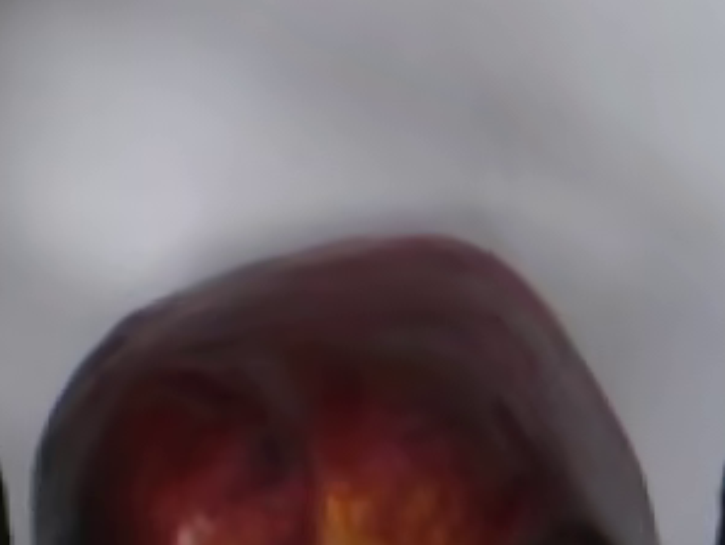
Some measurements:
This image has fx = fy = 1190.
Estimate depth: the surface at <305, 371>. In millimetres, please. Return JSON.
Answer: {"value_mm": 107}
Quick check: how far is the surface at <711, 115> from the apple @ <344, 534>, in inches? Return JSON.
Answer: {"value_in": 3.8}
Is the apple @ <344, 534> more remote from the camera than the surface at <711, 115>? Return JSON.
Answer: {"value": false}
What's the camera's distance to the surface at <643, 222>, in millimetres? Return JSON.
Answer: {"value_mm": 169}
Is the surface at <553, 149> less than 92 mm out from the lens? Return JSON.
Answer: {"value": false}
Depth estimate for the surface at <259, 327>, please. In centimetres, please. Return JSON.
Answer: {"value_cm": 11.5}
